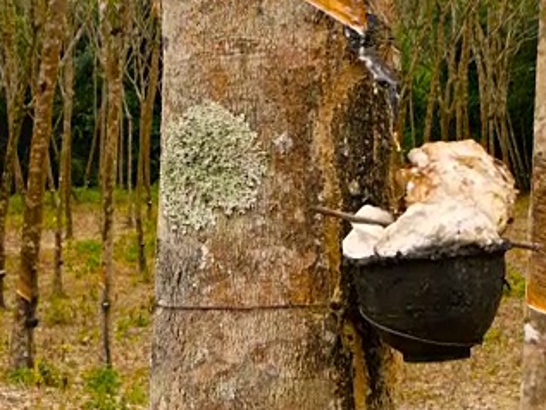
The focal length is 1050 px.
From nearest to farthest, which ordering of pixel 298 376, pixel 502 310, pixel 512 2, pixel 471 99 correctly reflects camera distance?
pixel 298 376, pixel 502 310, pixel 512 2, pixel 471 99

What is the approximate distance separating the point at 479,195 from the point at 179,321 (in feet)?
1.52

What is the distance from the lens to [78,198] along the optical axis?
3013 cm

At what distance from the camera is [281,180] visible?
1.41 m

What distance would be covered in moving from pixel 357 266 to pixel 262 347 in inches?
6.5

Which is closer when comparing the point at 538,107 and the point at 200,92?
the point at 200,92

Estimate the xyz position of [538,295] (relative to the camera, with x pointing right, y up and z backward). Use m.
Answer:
(0.87, -0.30, -3.54)

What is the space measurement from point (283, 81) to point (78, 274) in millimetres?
17704

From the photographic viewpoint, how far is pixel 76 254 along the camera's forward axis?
2062 cm

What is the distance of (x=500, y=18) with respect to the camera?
20.6 metres

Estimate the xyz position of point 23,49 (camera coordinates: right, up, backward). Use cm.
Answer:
(-696, 435, -2880)

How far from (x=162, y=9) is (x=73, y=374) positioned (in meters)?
10.1

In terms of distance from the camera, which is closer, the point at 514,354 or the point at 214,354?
the point at 214,354

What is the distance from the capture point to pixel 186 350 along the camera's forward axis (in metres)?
1.41

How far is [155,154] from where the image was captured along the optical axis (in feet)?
116

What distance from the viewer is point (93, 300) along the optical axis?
54.5 ft

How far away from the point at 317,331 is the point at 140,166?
59.4 ft

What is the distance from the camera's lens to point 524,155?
117 feet

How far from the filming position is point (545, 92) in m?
3.72

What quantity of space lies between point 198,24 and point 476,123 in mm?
35257

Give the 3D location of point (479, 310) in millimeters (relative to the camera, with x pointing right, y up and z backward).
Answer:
(293, -151, -1527)

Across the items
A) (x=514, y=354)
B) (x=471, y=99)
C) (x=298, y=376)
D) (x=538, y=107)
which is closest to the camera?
(x=298, y=376)

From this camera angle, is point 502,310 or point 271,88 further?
point 502,310
